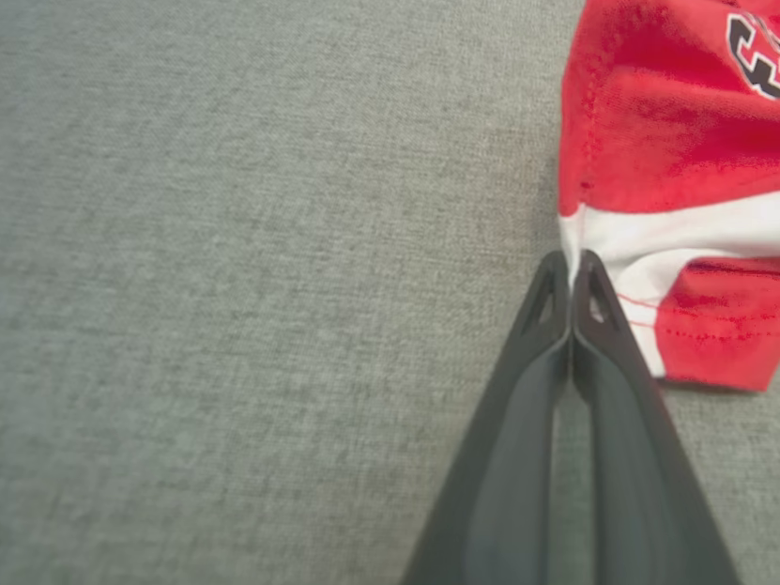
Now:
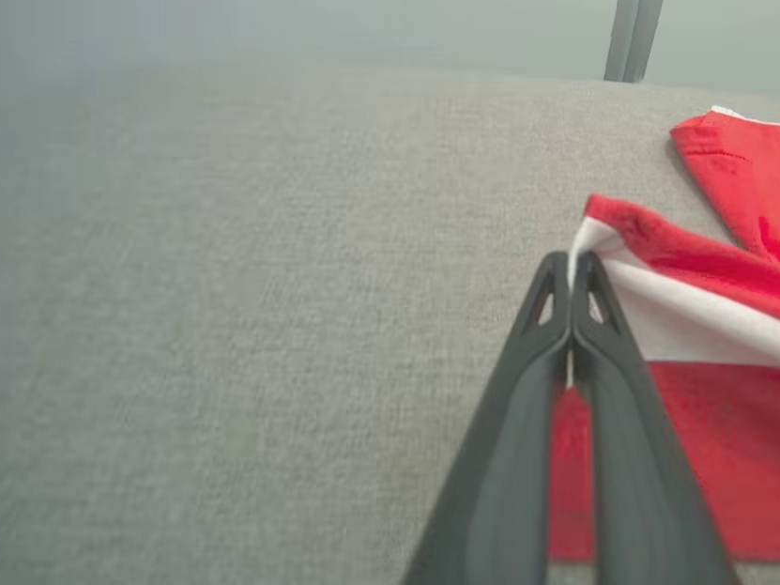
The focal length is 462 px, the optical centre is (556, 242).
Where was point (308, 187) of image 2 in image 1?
[203, 32]
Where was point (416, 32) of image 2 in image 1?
out of view
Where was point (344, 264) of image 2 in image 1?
[225, 170]
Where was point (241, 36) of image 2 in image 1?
out of view
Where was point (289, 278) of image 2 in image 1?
[120, 186]
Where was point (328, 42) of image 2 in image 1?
out of view
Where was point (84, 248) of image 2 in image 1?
out of view
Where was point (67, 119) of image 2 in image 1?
out of view
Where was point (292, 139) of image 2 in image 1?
out of view
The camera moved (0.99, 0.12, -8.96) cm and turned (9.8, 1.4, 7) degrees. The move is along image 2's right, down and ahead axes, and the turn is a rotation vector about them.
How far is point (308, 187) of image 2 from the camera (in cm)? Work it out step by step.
Same point in image 1: (203, 32)
Lens distortion: too large to triangulate
Depth by eye: about 22.5 cm
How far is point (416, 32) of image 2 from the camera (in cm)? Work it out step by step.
Same point in image 1: out of view, so can't triangulate
Depth by eye: about 60.1 cm
